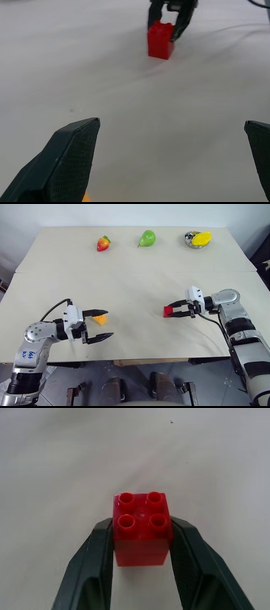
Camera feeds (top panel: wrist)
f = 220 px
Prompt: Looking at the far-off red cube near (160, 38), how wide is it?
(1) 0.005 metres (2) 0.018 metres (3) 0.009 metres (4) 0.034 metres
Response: 4

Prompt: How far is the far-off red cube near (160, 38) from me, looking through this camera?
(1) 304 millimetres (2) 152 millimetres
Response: 1

